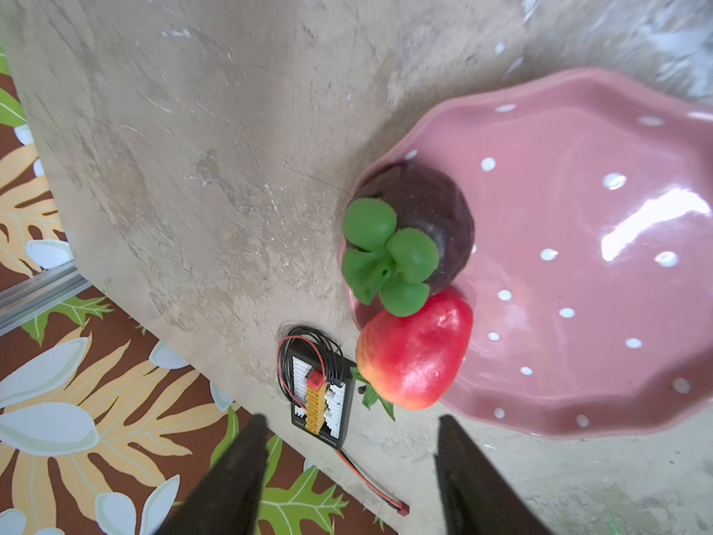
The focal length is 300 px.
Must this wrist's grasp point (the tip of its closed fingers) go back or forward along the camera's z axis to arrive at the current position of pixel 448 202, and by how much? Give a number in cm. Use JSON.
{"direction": "forward", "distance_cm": 2.5}

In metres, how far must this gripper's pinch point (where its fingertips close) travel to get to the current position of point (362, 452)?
0.315

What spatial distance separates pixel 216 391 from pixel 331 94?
500mm

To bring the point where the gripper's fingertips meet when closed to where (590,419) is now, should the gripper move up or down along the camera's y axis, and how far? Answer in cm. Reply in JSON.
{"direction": "down", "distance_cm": 3.4}

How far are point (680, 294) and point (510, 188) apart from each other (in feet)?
0.283

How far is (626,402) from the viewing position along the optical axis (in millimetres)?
169

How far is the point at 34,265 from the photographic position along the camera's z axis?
1.509 ft

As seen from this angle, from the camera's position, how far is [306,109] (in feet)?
0.580

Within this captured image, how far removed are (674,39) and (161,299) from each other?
483 millimetres

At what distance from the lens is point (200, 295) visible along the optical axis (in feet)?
1.130

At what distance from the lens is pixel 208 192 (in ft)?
0.819

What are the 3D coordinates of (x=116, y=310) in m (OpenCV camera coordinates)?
(-0.422, 0.071, 0.519)

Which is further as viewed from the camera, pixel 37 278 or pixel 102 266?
pixel 37 278

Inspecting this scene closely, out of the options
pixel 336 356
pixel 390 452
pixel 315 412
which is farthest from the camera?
pixel 390 452

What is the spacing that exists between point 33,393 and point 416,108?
59.8 centimetres

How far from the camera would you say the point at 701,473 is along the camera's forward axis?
189mm

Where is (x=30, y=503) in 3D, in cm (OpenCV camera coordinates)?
(-38.8, 26.2, 35.2)

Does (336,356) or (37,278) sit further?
(37,278)

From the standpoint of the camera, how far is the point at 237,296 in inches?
12.27

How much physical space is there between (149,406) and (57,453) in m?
0.106

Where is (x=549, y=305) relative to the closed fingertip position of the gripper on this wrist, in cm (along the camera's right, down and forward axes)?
(10.5, -3.1, 6.9)

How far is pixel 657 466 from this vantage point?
201mm

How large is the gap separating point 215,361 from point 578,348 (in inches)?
16.41

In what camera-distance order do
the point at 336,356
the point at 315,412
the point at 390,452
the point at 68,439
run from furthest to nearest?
1. the point at 68,439
2. the point at 390,452
3. the point at 315,412
4. the point at 336,356

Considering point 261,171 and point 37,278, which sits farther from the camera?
point 37,278

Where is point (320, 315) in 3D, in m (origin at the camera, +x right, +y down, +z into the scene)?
(-0.032, 0.040, 0.268)

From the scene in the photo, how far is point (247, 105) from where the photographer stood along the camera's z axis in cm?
19.2
